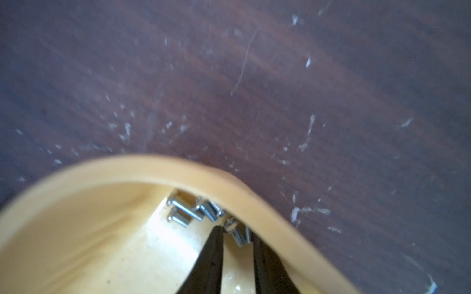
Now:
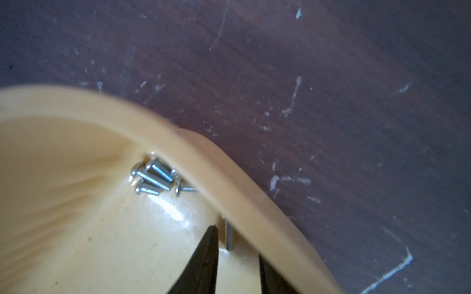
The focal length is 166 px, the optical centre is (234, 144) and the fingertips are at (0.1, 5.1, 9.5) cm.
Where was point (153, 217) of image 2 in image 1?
[176, 255]
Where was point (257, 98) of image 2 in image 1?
[275, 135]
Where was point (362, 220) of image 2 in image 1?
[383, 249]
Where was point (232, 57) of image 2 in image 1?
[252, 100]
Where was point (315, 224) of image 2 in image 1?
[338, 255]
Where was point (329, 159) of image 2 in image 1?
[346, 189]
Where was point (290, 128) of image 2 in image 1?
[307, 161]
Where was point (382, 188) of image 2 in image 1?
[398, 215]
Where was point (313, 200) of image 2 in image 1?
[333, 230]
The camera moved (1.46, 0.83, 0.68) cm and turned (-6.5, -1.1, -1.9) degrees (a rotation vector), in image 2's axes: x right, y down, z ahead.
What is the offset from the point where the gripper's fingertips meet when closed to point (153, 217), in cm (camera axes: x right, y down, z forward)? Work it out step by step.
In image 1: (176, 255)
Lens distortion: small
With the camera's turn undone = (176, 255) rotated by (6.5, 1.1, 1.9) degrees = (180, 227)
Parallax in x = 180 − 153 = 27 px
Pixels from centre = 180 − 234 = -54 px
Depth = (focal length × move right − pixels from centre × move ahead) / parallax = (166 × 1.46 − (-54) × 0.68) / 27 = (242.36 − (-36.72)) / 27 = 279.08 / 27 = 10.3 cm
Right of the camera ≈ -5.1 cm
Down from the camera ≈ 4.3 cm
From the fingertips = (right, down, depth) − fingertips = (-5.1, 4.3, 10.3) − (0.1, 5.1, 9.5) = (-5.2, -0.8, 0.8) cm
Would closing now pinch that exact spot? no
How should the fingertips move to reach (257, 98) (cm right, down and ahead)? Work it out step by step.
In image 1: (275, 135)
Lens distortion: small
With the camera's turn undone = (275, 135) rotated by (6.5, 1.1, 1.9) degrees = (280, 117)
Parallax in x = 280 − 257 = 23 px
Pixels from centre = 280 − 234 = 46 px
Depth = (focal length × move right − pixels from centre × move ahead) / parallax = (166 × 1.46 − 46 × 0.68) / 23 = (242.36 − 31.28) / 23 = 211.08 / 23 = 9.2 cm
Right of the camera ≈ 1.2 cm
Down from the camera ≈ -2.4 cm
From the fingertips = (right, down, depth) − fingertips = (1.2, -2.4, 9.2) − (0.1, 5.1, 9.5) = (1.1, -7.5, -0.3) cm
Would closing now pinch that exact spot? no
